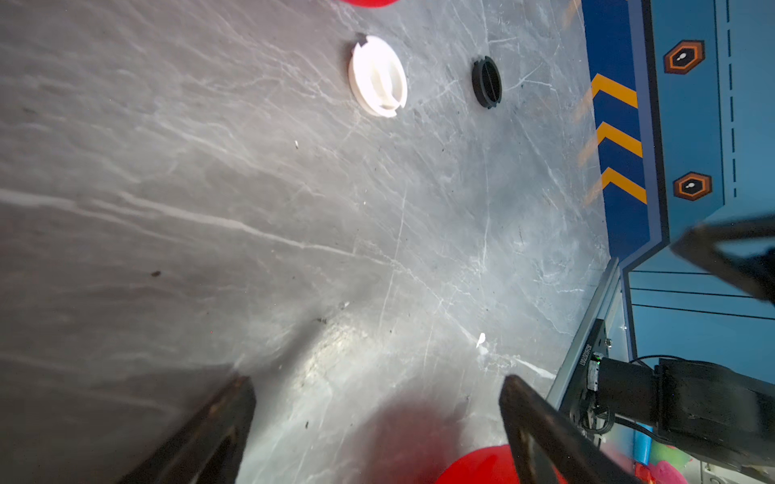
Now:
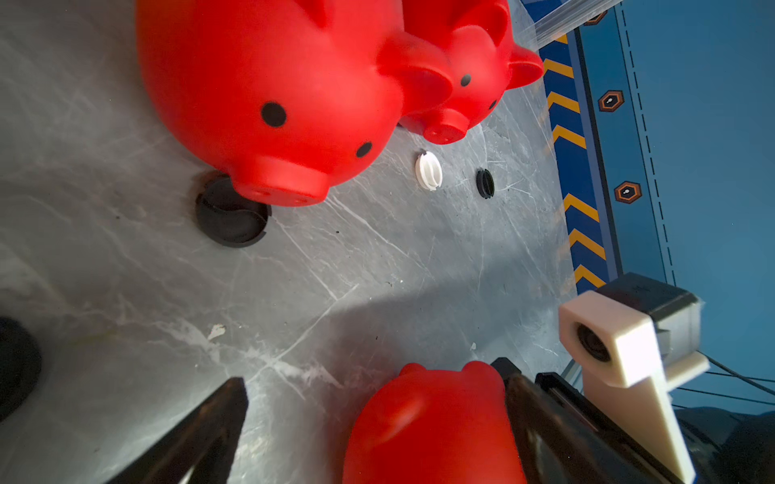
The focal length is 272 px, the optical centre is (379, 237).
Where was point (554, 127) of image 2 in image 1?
out of view
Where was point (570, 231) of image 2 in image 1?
[598, 127]
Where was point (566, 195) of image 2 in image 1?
[594, 76]
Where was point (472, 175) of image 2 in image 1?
[465, 72]
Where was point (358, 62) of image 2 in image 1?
out of view
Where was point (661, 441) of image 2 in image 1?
out of view
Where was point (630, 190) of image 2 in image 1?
[687, 54]
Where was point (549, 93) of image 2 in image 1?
out of view
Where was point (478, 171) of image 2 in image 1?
[475, 62]
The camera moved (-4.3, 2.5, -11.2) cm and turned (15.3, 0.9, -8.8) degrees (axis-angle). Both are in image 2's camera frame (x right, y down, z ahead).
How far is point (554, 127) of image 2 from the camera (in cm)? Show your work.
In image 1: out of view, so can't triangulate
Depth ≈ 69.3 cm
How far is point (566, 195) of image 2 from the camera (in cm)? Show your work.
In image 1: (594, 76)
Lens distortion: small, but non-square pixels can throw off triangulation
Depth ≈ 67.9 cm
